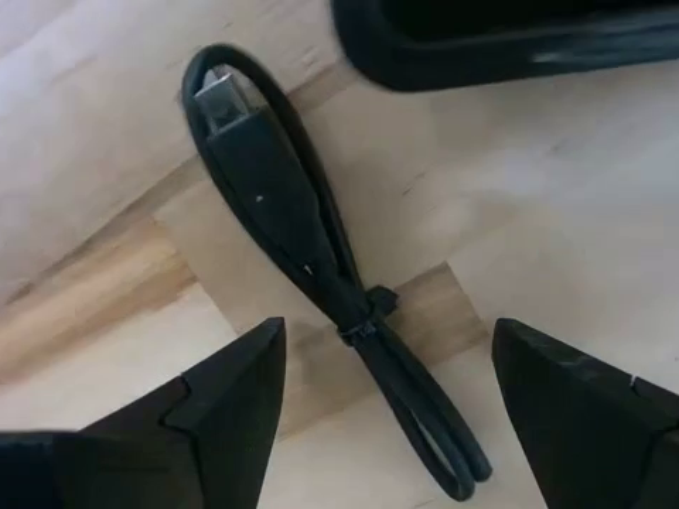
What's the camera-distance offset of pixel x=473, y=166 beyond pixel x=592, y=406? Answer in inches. Approximately 1.1 in
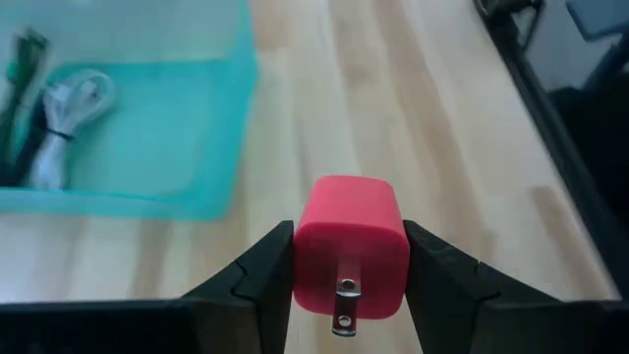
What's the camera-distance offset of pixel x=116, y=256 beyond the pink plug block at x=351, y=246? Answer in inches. Approximately 5.9 in
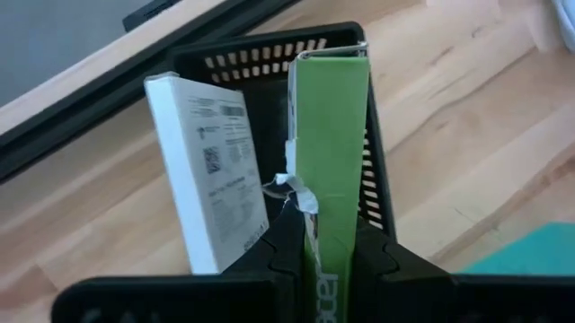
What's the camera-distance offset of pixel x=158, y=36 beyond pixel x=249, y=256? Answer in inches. Approximately 5.0 in
